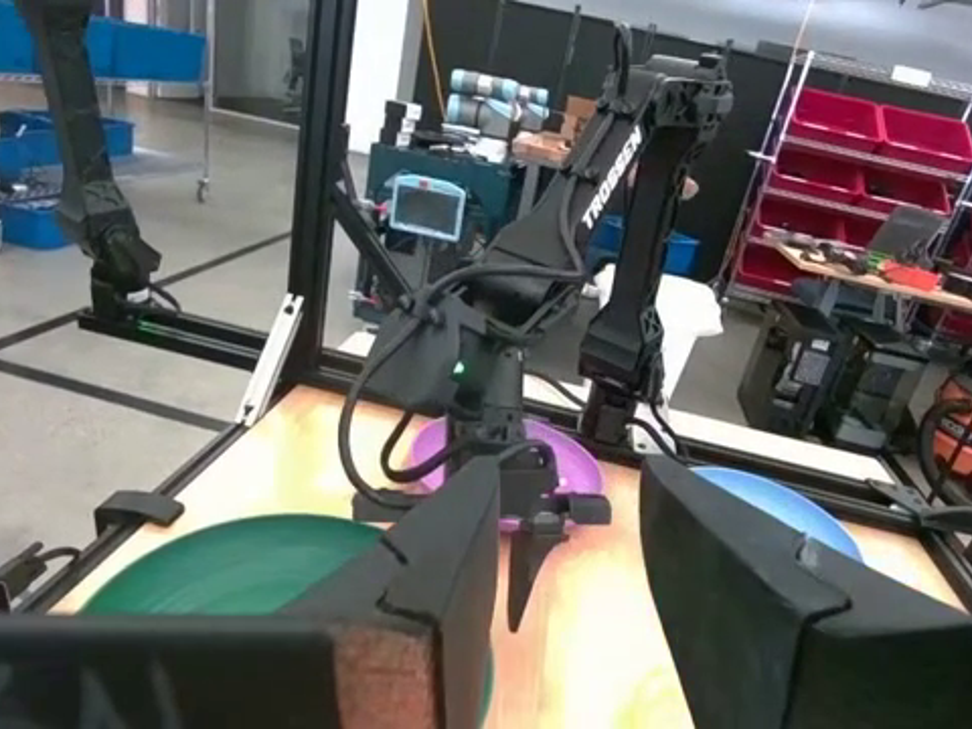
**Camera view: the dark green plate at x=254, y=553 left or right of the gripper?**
left

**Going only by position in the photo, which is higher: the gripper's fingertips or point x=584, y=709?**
the gripper's fingertips

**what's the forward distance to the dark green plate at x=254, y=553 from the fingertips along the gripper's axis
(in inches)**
~10.5 in

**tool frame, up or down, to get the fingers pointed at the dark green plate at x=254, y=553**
down

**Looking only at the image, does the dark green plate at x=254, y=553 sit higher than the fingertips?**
no

